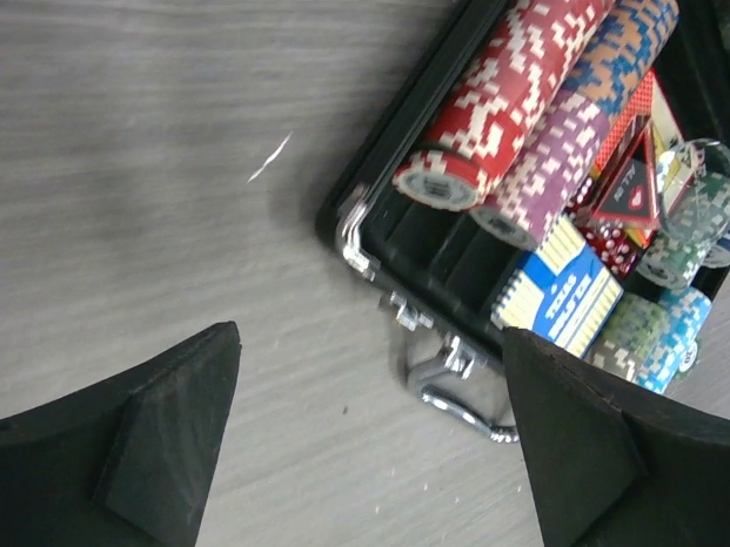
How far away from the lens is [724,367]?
0.50 m

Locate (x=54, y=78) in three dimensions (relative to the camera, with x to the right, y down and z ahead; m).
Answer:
(-0.097, -0.061, 0.159)

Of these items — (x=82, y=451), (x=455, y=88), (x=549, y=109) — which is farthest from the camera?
(x=549, y=109)

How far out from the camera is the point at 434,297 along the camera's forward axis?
0.21 metres

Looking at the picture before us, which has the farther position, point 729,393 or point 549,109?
point 729,393

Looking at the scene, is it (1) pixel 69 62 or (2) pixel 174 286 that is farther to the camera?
(2) pixel 174 286

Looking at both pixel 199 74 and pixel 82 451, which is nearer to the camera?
pixel 82 451

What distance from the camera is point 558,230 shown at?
0.26 m

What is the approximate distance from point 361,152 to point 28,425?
0.520 ft

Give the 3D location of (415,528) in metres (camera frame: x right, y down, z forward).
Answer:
(0.031, 0.157, 0.310)

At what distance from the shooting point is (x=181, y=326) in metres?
0.20

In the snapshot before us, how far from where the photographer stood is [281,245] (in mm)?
214

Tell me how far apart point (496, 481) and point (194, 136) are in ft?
0.95

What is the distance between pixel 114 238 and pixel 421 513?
0.24 m

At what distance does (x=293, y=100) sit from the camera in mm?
200

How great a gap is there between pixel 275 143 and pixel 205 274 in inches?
2.30

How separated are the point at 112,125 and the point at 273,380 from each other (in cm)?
12.2

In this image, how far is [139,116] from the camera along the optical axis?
17.4 cm

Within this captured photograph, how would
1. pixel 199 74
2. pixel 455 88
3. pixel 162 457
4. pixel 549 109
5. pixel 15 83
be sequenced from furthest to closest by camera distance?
pixel 549 109 → pixel 455 88 → pixel 199 74 → pixel 15 83 → pixel 162 457

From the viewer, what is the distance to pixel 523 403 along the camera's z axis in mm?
125

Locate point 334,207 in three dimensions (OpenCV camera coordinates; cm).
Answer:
(-1.2, -2.7, 20.6)

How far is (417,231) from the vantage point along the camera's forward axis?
22.9 centimetres

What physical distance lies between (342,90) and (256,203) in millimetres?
59
